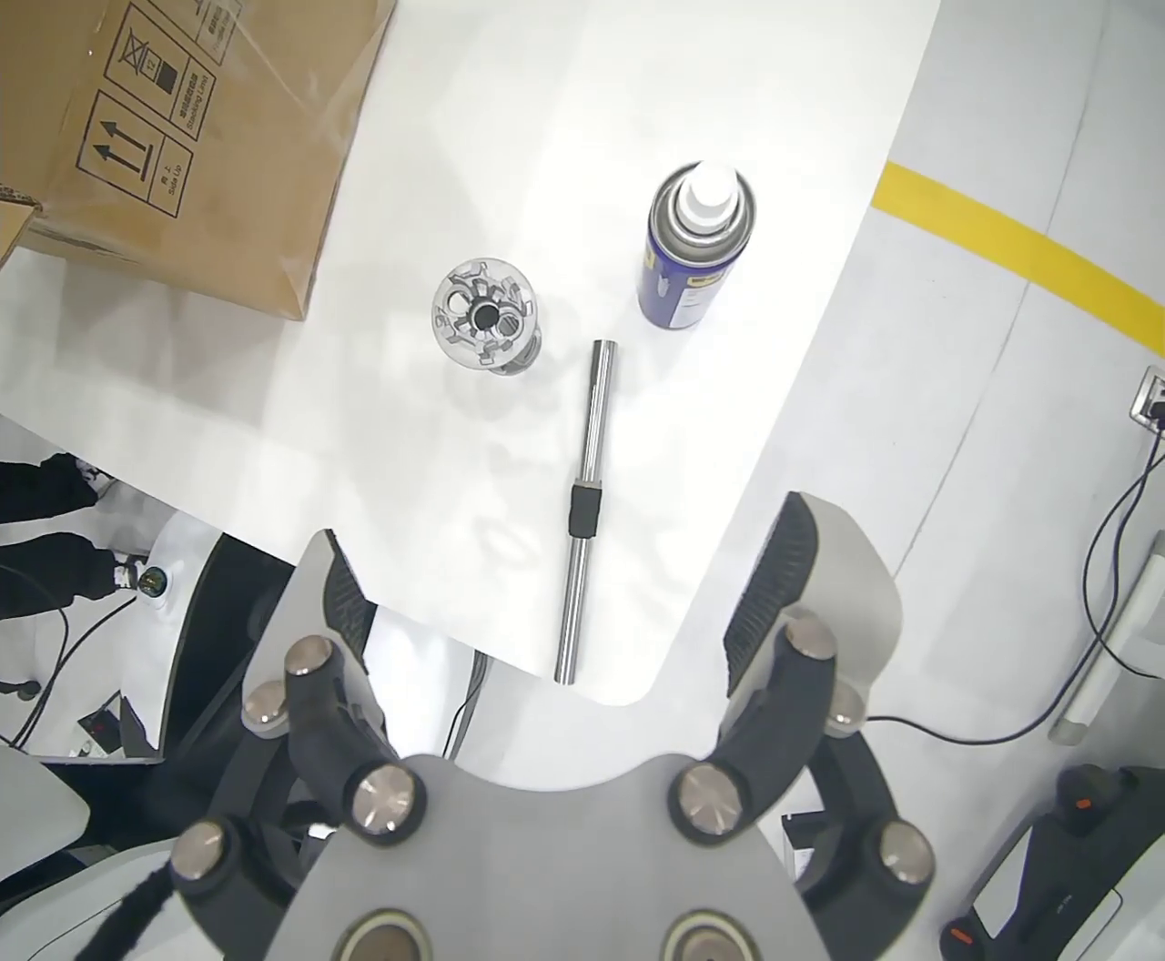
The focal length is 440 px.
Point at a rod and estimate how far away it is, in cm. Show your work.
Pixel: (589, 473)
Opposite edges: (568, 685), (600, 339)
Apparent span = sqrt((600 - 568)**2 + (685 - 339)**2) = 347 px
True span ~ 22.9 cm
Depth = focal length * true span / apparent span = 440 * 22.9 / 347 = 29.0 cm
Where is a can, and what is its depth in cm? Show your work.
Pixel: (695, 247)
Opposite edges: (647, 218), (731, 269)
Apparent span = sqrt((731 - 647)**2 + (269 - 218)**2) = 98 px
True span ~ 4.4 cm
Depth = focal length * true span / apparent span = 440 * 4.4 / 98 = 19.8 cm
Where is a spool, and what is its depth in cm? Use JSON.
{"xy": [483, 314], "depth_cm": 23.2}
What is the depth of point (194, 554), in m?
0.663
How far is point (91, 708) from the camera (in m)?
1.065
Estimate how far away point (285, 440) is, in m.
0.318
